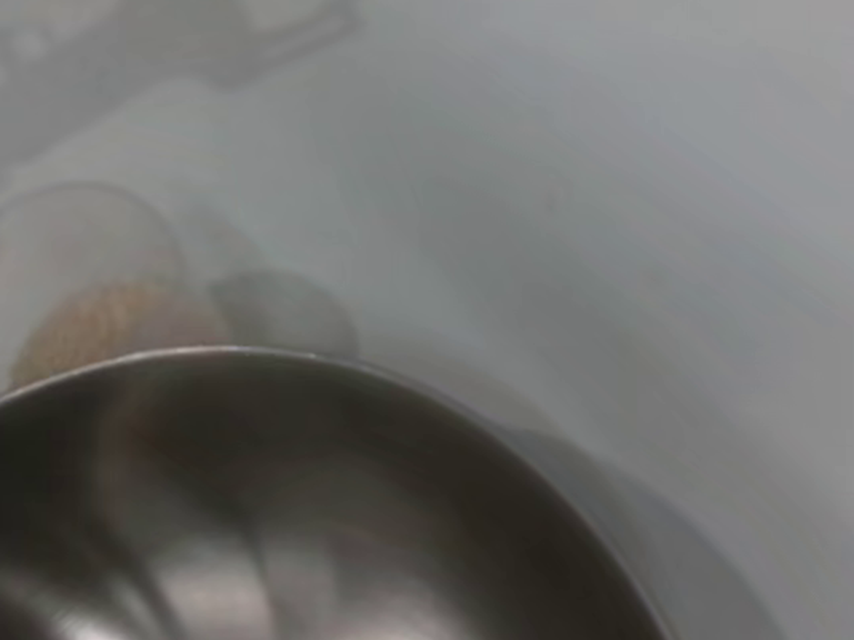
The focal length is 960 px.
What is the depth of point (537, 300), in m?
0.288
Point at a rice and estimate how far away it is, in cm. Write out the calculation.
Position in the image: (102, 326)
Edge pixels: (22, 350), (168, 301)
Apparent size = sqrt((168 - 22)^2 + (350 - 301)^2) = 154 px
True size ≈ 4.7 cm
Depth = focal length * true size / apparent size = 960 * 4.7 / 154 = 29.3 cm
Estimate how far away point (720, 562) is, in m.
0.254
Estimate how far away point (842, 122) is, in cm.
29.7
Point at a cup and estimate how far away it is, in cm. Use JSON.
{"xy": [34, 278], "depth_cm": 30.9}
